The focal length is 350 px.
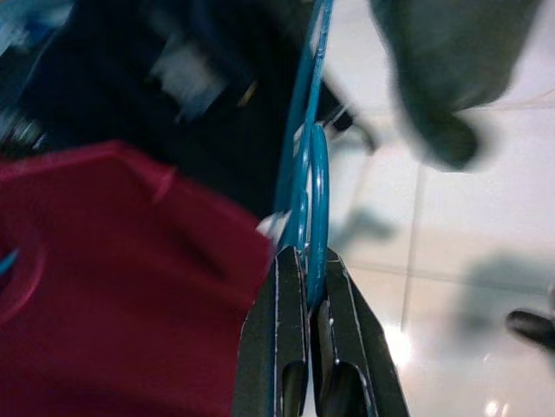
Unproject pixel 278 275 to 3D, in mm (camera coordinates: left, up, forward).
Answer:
(0, -17, 84)

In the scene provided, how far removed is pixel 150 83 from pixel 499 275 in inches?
33.03

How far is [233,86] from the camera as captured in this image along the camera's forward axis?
0.58 m

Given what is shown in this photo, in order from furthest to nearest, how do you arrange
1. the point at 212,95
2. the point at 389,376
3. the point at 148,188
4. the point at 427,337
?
the point at 427,337 → the point at 212,95 → the point at 148,188 → the point at 389,376

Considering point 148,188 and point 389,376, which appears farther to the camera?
point 148,188

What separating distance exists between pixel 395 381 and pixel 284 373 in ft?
0.06

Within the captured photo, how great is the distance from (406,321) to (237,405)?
886 millimetres

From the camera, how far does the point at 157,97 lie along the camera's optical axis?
537mm

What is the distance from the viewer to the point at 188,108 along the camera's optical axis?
0.57 metres

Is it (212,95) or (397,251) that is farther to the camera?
(397,251)

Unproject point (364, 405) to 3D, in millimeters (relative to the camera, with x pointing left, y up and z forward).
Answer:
(-15, -34, 60)

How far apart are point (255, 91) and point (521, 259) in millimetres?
718

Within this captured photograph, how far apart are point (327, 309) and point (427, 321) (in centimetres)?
87.0

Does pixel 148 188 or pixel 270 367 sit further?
pixel 148 188

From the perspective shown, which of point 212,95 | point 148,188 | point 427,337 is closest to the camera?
point 148,188

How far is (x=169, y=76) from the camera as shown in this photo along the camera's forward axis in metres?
0.53

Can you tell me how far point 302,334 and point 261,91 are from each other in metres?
0.58

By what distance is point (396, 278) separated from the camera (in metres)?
0.91

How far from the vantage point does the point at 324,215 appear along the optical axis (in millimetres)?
91

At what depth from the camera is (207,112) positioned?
23.31 inches

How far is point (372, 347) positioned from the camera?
68mm

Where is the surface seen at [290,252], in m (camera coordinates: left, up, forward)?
(-0.003, -0.012, 0.092)

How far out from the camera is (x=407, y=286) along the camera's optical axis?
88.8cm
